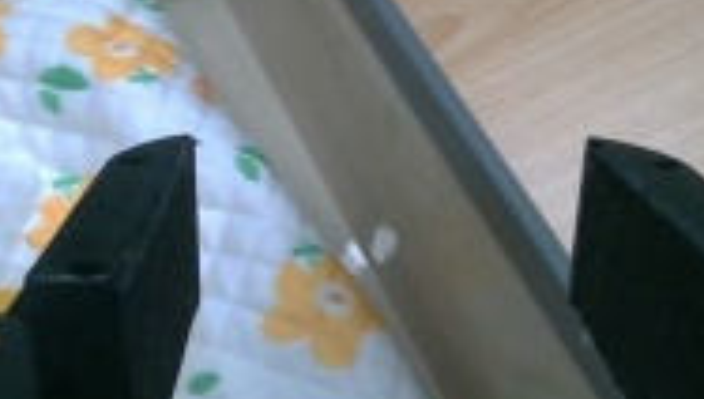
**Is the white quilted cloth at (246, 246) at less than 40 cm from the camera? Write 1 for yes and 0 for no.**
1

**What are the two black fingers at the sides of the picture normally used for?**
Gripping and picking up objects

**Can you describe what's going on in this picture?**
Two black gripper fingers reach in from the left and right edges, over a long greyish-brown piece with a dark edge that runs diagonally through the view. On one side of it is a white quilted fabric printed with orange flowers and green leaves, and on the other is a light wood-grain surface. A small pale spot shows on the diagonal piece.

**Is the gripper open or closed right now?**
It's open

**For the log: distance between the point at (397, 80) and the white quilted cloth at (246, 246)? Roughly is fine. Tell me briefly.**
Approximately 6 cm.

